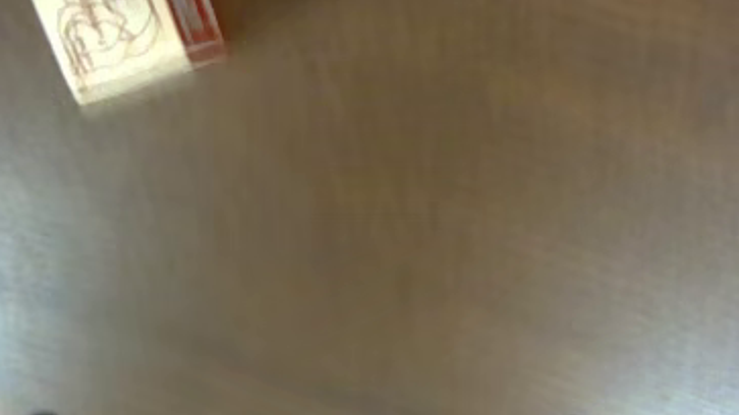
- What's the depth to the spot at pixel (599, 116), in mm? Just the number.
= 164
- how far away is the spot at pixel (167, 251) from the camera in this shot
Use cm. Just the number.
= 18.9
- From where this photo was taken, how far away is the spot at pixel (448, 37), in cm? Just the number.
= 16.4
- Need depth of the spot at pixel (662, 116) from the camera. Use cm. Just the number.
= 16.3
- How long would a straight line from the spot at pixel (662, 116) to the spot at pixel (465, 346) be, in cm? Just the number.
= 7.7
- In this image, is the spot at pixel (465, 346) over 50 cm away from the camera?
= No
